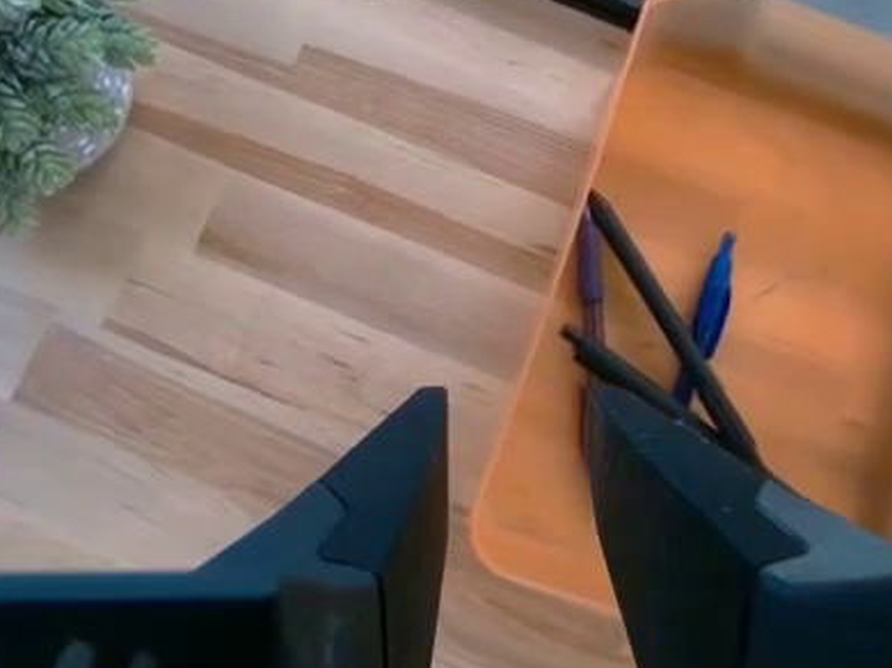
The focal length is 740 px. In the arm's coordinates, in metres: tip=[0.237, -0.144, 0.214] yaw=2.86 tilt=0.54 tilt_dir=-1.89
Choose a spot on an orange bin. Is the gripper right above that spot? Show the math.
Orange bin: at (833, 131)
Where the gripper would land: (470, 426)
Offset right in the image ~ 0.181 m
Offset up in the image ~ 0.145 m
Image right, in the arm's axes = (cos(yaw), sin(yaw)) = (cos(2.86), sin(2.86)) = (-0.961, 0.278)
Image up, in the arm's axes = (-sin(yaw), cos(yaw)) = (-0.278, -0.961)
Move = offset right * image right + offset up * image up = 0.181 * (-0.961, 0.278) + 0.145 * (-0.278, -0.961) = (-0.214, -0.089) m
Target = tip + move = (0.237, -0.144) + (-0.214, -0.089) = (0.023, -0.233) m
Length of the move = sqrt((-0.214)**2 + (-0.089)**2) = 0.232 m
Lined up (within 0.02 m)? 0.232 >= 0.02, so no
